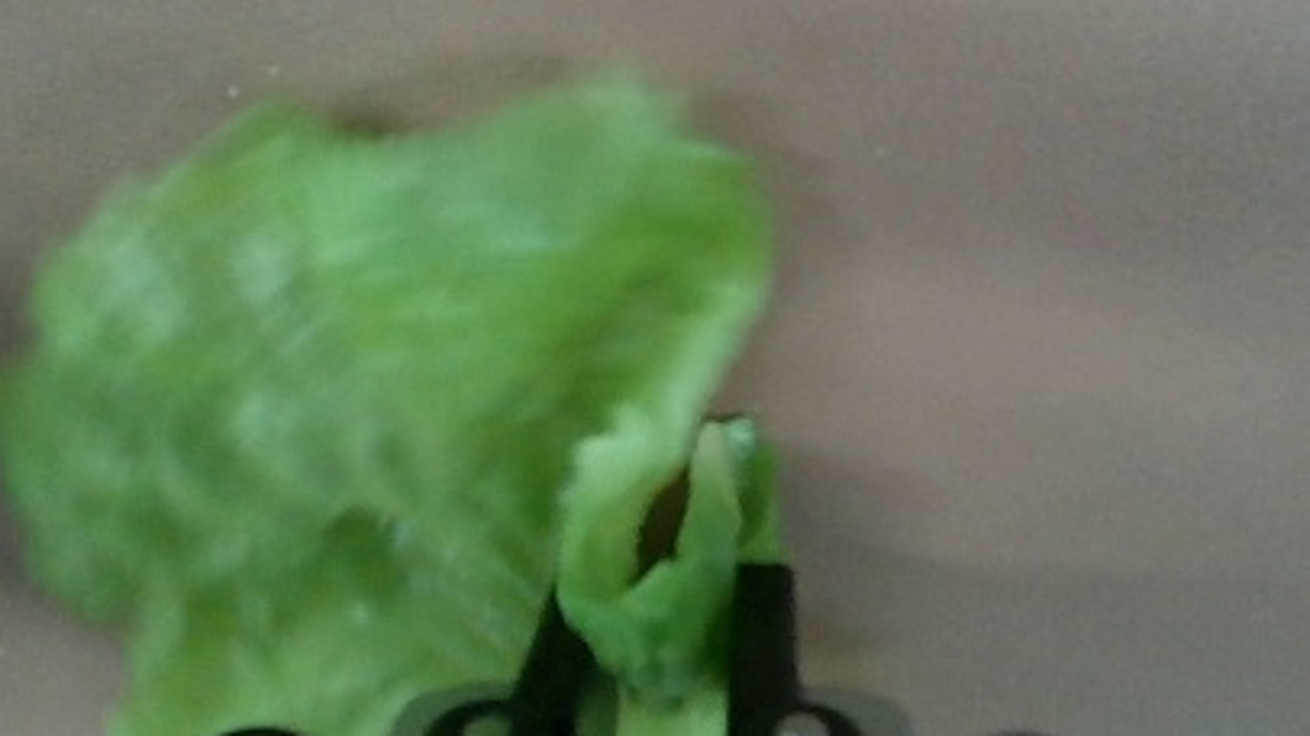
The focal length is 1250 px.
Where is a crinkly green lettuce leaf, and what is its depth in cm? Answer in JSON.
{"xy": [340, 382], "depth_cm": 14.4}
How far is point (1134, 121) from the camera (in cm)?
14.4
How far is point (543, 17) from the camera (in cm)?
14.4
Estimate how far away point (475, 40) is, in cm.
14.5
